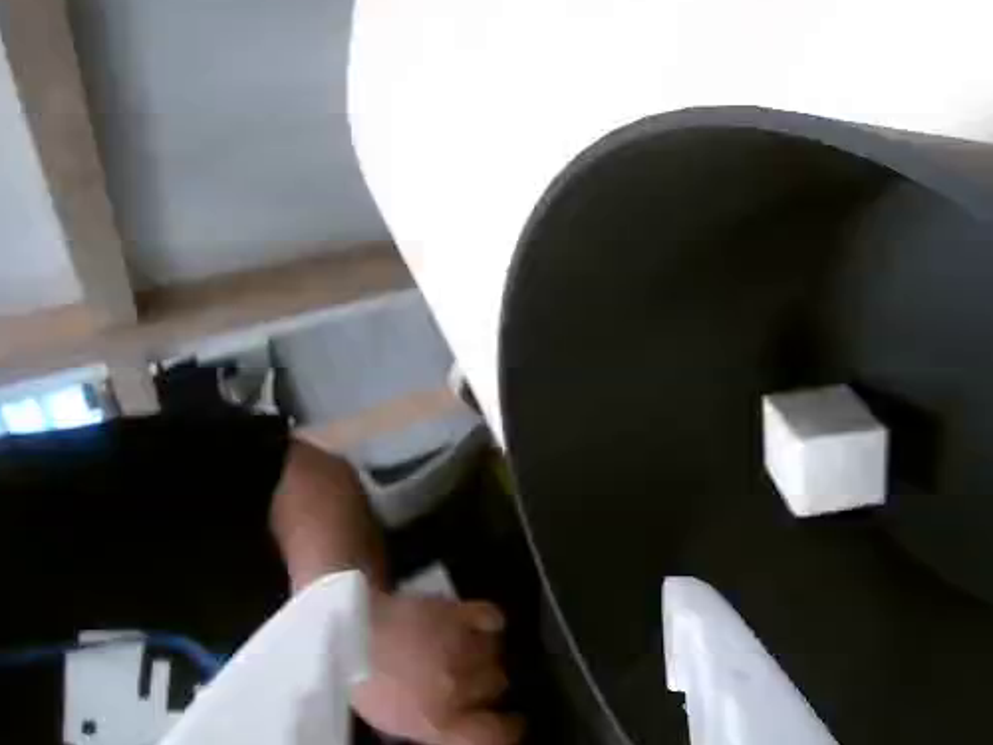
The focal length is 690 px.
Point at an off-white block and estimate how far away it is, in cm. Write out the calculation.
Position in the image: (825, 444)
Opposite edges: (818, 390), (834, 510)
Size in pixels = sqrt((834 - 818)**2 + (510 - 390)**2) = 121 px
Physical size ~ 3.1 cm
Depth = focal length * physical size / size in pixels = 690 * 3.1 / 121 = 17.7 cm
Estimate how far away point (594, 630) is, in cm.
18.9
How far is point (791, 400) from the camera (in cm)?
18.3
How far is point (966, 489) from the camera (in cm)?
16.8
